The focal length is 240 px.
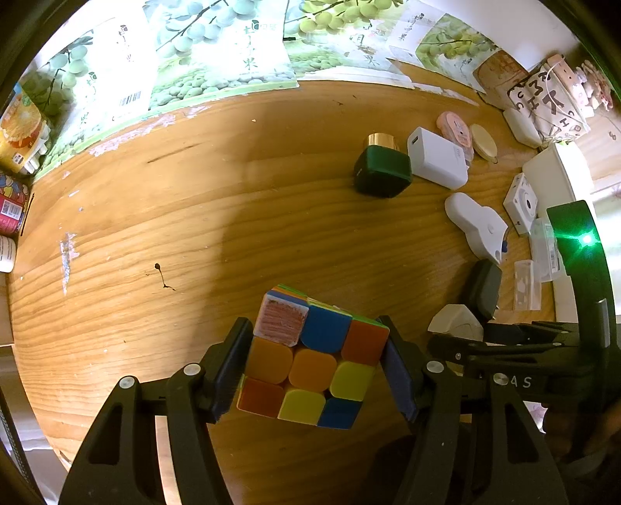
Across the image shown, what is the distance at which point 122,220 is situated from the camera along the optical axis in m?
0.146

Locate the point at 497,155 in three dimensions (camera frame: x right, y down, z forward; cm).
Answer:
(27.0, -15.2, 24.2)

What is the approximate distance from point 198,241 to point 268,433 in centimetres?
15.4

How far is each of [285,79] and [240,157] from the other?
106mm

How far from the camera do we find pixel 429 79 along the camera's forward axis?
23.7 centimetres

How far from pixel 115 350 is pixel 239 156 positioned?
18.6cm

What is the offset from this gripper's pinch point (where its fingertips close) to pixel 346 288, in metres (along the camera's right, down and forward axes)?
(0.026, -0.014, 0.042)

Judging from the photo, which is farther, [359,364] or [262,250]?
[262,250]

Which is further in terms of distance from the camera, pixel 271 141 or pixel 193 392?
pixel 271 141

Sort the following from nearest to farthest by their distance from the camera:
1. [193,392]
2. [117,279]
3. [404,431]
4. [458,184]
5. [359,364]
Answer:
[193,392] → [359,364] → [117,279] → [404,431] → [458,184]

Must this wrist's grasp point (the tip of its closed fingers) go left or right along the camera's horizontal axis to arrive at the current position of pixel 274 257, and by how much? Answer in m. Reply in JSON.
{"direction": "left", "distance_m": 0.025}

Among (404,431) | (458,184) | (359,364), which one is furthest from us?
(458,184)

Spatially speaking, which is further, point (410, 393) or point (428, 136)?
point (428, 136)

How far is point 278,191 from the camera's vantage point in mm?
173

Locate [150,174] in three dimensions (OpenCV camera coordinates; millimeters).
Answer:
(-133, -71, 155)

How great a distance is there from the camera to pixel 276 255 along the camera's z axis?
0.544ft

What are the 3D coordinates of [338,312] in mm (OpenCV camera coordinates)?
(11, 21, 91)

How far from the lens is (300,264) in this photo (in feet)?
0.552

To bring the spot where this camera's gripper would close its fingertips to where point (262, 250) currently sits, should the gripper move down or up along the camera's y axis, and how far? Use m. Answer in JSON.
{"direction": "up", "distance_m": 0.041}

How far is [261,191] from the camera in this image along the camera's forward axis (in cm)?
17.0

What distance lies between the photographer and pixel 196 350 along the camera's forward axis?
14.6 cm

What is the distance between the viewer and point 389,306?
177 mm

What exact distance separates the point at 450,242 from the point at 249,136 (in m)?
0.203

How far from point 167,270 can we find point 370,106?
239mm

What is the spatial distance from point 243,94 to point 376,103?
0.136 meters

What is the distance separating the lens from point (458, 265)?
19.6 cm

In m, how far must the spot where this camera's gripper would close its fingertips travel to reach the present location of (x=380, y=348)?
0.049
